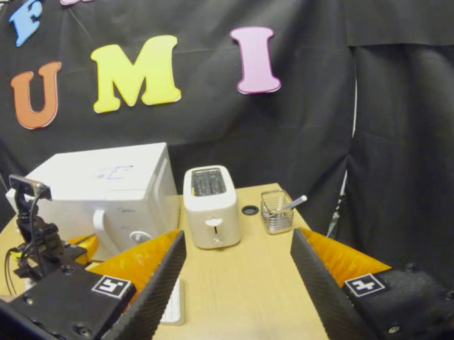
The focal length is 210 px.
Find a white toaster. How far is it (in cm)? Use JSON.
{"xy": [208, 184], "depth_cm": 54.9}
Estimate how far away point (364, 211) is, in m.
0.833
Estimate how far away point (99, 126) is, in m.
0.744
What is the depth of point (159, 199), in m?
0.440
